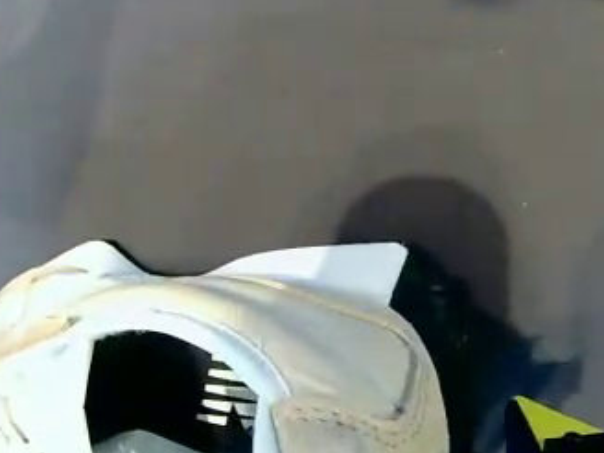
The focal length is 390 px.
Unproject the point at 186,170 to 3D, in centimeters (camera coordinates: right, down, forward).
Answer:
(-5.5, -2.6, 17.6)

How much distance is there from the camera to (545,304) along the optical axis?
0.422 ft

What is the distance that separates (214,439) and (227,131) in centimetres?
12.5

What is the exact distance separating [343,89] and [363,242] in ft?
0.209

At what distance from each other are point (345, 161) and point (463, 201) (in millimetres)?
49

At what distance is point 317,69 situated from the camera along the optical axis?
0.158 m

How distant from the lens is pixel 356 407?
0.229 feet

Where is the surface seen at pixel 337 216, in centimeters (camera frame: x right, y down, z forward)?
(1.4, -0.4, 15.4)

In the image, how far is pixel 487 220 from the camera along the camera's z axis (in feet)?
0.448

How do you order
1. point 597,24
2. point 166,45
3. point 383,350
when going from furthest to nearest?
point 166,45 → point 597,24 → point 383,350

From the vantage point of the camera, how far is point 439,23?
0.142 m

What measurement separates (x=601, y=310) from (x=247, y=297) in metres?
0.138

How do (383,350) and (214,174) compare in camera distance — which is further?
(214,174)

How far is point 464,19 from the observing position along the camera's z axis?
139 mm

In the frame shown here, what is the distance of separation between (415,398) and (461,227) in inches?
3.18

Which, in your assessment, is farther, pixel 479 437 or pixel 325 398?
pixel 479 437

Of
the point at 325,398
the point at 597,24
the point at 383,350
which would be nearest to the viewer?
the point at 325,398

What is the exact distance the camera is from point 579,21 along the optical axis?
12.3cm

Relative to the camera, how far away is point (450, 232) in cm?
14.1

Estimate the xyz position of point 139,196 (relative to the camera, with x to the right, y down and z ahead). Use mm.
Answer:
(-85, -16, 186)

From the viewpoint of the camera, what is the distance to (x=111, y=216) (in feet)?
0.631

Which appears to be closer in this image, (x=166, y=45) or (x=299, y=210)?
(x=299, y=210)

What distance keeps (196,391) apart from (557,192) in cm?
15.9
